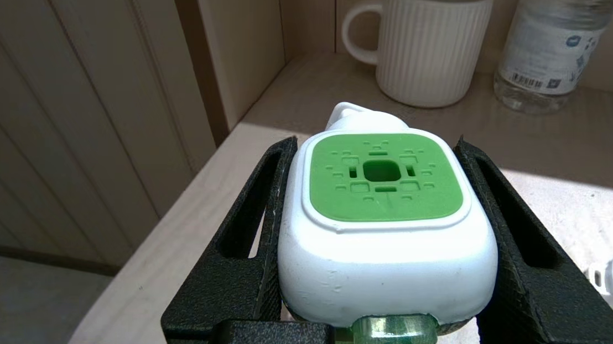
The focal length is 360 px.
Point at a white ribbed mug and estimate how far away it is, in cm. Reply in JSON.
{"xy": [434, 8], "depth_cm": 26.2}
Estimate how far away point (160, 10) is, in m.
0.424
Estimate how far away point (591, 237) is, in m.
0.222
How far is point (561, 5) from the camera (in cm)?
25.9
